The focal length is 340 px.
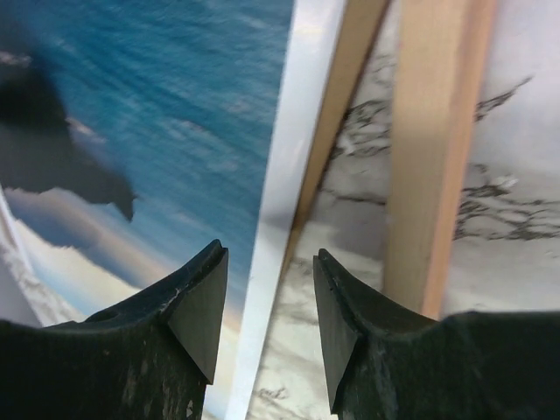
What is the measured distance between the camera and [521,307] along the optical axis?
127 mm

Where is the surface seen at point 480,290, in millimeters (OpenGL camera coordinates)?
(77, -30, -132)

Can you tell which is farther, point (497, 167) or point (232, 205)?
point (232, 205)

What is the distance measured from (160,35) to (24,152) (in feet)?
0.609

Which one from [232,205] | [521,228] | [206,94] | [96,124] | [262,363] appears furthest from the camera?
[262,363]

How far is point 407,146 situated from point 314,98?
1.49 inches

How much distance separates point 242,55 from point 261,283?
12.0 centimetres

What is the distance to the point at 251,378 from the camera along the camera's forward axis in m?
0.254

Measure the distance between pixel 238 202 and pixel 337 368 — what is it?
0.099 metres

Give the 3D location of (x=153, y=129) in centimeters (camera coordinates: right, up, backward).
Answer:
(-6.5, 4.2, -17.3)

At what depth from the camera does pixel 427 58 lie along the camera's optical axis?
9.8cm

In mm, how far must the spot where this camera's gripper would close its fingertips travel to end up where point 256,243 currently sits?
32

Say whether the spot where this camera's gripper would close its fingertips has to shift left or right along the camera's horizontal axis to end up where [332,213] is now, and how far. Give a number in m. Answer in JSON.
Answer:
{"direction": "right", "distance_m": 0.027}

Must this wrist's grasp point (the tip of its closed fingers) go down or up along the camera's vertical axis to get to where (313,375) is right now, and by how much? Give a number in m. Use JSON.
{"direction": "down", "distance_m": 0.083}

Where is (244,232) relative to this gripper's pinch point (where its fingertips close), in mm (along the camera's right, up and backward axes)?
(-14, 9, -27)

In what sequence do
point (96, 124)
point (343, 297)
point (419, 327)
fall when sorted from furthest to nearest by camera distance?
point (96, 124), point (343, 297), point (419, 327)

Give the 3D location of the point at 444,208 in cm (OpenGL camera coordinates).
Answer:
(5.4, 0.1, -11.5)

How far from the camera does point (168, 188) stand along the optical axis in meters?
0.189

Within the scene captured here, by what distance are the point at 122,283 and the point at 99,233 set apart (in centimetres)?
4.9

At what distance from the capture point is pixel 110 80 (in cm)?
17.1

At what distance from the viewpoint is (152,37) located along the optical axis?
14.6 cm

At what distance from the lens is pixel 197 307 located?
0.330 ft

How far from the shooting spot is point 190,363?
0.093 metres

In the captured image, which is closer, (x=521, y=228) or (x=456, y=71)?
(x=456, y=71)

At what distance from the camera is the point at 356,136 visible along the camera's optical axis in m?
0.127

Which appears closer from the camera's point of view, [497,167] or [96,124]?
[497,167]

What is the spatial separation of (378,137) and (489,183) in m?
0.040
